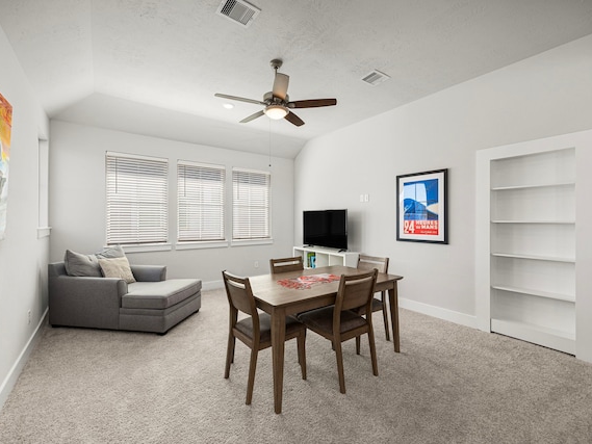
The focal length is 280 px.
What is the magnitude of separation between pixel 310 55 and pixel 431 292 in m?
3.27

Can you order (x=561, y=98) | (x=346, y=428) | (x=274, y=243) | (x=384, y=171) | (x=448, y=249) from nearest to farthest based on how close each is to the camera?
(x=346, y=428), (x=561, y=98), (x=448, y=249), (x=384, y=171), (x=274, y=243)

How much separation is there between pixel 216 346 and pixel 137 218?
2760 millimetres

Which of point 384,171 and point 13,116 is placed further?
point 384,171

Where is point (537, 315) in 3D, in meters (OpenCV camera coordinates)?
(2.63, 1.02, 3.12)

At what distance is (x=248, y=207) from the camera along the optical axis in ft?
18.9

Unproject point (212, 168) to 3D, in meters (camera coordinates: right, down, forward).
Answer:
(-1.57, -1.00, 5.31)

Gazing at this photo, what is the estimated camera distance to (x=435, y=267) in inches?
150

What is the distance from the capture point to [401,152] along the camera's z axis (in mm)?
4179

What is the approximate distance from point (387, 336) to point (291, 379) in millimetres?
1221

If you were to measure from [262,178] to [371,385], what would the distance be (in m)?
4.50

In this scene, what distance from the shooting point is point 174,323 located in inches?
132

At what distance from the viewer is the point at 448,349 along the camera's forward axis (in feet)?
9.36

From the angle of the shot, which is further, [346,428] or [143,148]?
[143,148]

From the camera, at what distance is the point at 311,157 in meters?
5.84

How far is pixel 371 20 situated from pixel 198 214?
402 centimetres

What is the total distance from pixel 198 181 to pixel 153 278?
1.97 meters

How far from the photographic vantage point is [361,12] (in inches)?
88.3

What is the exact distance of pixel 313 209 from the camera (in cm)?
578

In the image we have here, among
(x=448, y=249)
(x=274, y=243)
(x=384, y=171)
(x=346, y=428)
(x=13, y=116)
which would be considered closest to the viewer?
(x=346, y=428)

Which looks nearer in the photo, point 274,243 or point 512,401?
point 512,401

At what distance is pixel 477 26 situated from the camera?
2.42 meters

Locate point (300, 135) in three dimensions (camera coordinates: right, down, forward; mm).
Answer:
(77, -1699, 5574)
